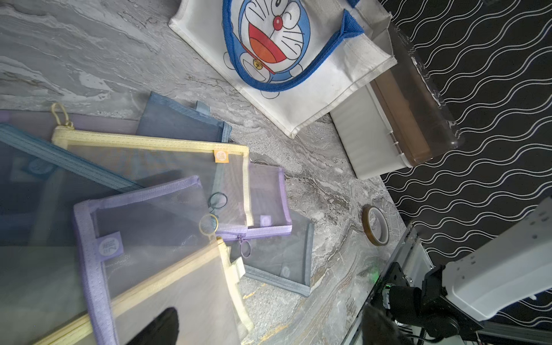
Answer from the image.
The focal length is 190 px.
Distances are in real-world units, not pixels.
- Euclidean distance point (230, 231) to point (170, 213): 0.080 metres
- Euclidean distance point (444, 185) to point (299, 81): 0.521 metres
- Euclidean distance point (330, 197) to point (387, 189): 0.258 metres
